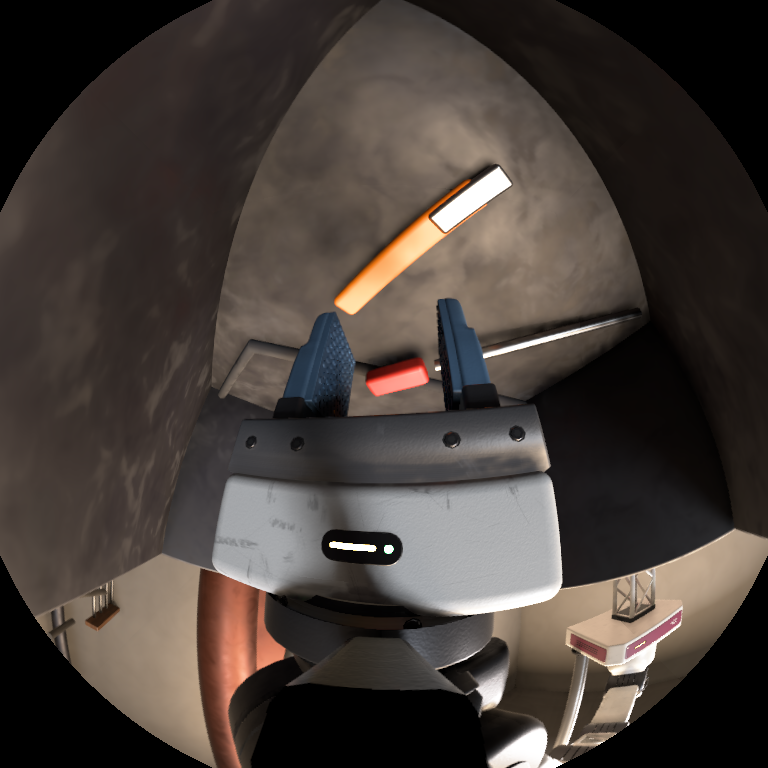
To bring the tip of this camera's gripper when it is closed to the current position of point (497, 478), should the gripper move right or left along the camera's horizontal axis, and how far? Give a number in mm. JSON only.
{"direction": "right", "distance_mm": 24}

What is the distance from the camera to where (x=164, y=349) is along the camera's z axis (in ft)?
0.385

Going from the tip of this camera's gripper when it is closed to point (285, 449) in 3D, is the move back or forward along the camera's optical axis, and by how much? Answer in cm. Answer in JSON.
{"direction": "back", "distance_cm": 6.0}

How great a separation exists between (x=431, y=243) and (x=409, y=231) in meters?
0.017

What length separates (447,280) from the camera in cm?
18.1

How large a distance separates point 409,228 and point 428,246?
0.018 m

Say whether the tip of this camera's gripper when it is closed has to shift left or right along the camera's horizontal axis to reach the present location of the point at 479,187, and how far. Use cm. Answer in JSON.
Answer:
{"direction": "right", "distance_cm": 5.3}

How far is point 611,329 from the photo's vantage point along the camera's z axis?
19.5 cm

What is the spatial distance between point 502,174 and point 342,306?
0.498 ft

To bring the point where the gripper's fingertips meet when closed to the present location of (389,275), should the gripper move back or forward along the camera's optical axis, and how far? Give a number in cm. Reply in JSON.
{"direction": "forward", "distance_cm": 4.2}

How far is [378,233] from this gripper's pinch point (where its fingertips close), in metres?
0.081

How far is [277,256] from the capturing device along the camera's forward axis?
0.166m

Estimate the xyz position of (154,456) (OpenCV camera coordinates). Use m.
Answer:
(-0.187, 0.059, 0.140)

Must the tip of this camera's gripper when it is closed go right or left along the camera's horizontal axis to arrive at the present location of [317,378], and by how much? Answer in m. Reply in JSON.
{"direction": "left", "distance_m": 0.029}

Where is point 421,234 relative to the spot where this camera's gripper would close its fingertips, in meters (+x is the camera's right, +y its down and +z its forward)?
(0.020, -0.071, 0.015)

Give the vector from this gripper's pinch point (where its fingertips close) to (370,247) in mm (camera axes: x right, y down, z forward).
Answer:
(-13, -71, 33)

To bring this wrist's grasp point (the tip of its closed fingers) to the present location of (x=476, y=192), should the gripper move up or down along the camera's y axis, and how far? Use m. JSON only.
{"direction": "up", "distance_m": 0.088}

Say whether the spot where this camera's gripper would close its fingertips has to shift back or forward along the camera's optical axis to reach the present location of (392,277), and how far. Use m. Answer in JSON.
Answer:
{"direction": "forward", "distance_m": 0.044}

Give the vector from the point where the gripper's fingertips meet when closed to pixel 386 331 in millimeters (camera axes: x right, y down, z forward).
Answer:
(-2, -22, 99)

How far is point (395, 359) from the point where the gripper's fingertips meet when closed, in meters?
0.130
